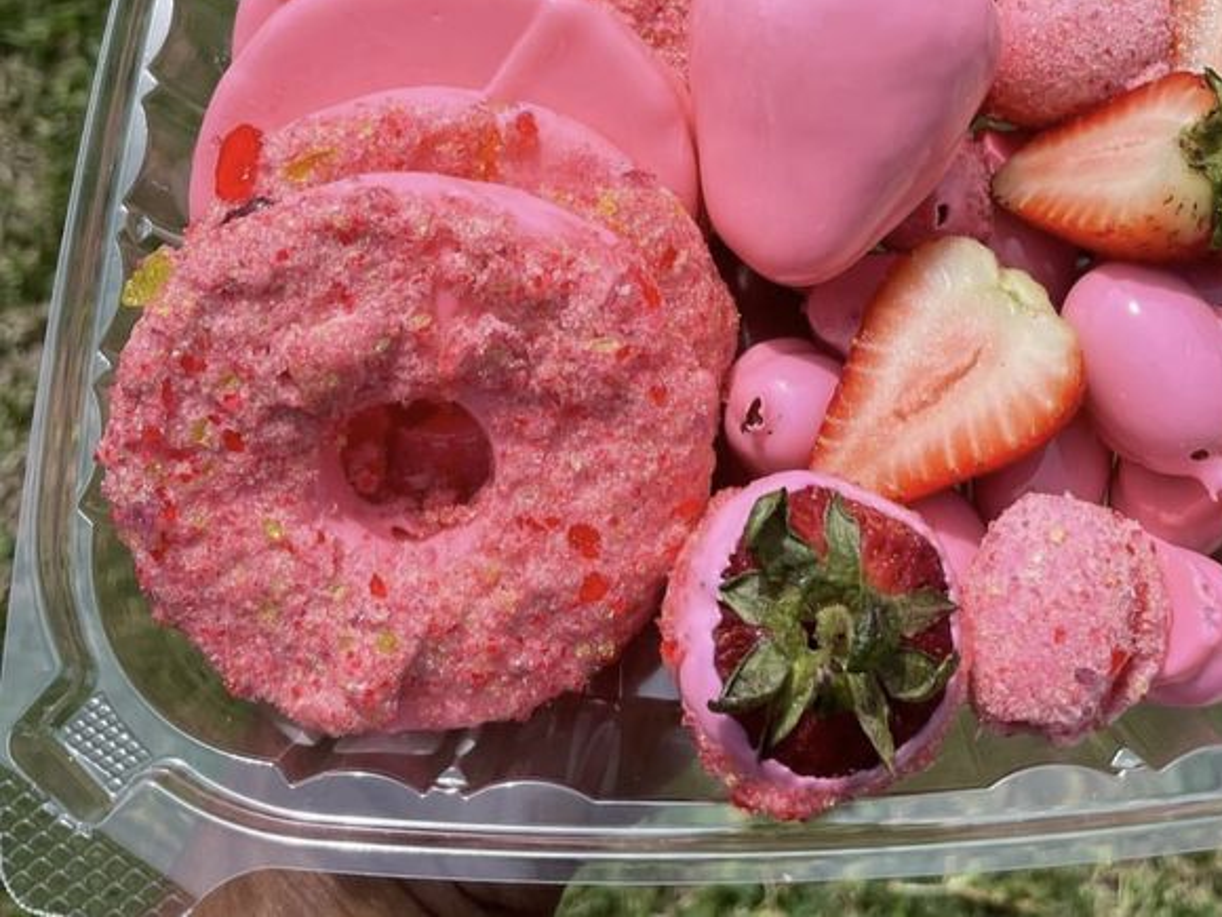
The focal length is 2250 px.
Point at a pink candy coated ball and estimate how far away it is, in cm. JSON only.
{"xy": [1161, 372], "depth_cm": 32.8}
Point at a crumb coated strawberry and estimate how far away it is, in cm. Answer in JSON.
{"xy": [810, 641], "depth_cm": 30.2}
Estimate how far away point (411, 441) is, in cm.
33.7
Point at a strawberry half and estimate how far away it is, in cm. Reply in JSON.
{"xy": [1157, 171], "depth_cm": 33.4}
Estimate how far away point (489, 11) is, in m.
0.32
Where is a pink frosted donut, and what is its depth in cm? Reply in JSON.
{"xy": [352, 475], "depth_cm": 33.3}
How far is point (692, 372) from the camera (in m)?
0.32
